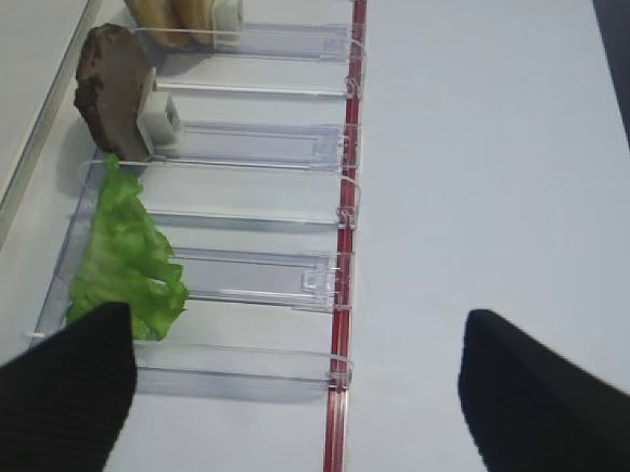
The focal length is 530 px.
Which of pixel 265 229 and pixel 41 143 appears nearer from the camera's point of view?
pixel 265 229

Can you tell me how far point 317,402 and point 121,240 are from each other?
0.465 feet

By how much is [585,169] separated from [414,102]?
131 mm

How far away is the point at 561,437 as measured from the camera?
8.3 centimetres

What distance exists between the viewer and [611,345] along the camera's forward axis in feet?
1.065

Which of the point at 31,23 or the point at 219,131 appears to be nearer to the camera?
the point at 219,131

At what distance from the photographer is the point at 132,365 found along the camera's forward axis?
12.0cm

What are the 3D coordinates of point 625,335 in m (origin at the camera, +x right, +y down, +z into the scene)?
(0.187, 0.060, 0.327)

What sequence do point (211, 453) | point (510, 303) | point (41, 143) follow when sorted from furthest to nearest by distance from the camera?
point (41, 143) → point (510, 303) → point (211, 453)

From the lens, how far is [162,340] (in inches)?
12.73

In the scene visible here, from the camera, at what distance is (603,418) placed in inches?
3.00

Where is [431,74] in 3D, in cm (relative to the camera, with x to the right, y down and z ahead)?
(9.3, -12.9, 42.4)

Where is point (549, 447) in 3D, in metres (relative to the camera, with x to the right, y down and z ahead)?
(0.037, 0.033, 0.086)

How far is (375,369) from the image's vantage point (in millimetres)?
317

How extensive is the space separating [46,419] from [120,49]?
0.296 meters

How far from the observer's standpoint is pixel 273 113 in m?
0.407

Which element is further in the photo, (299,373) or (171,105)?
(171,105)

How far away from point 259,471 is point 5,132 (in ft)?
1.001

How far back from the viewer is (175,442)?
0.297 metres

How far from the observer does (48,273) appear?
0.344 meters

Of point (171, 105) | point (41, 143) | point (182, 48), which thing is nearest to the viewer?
point (171, 105)

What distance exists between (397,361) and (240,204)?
149mm

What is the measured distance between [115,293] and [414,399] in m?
0.179
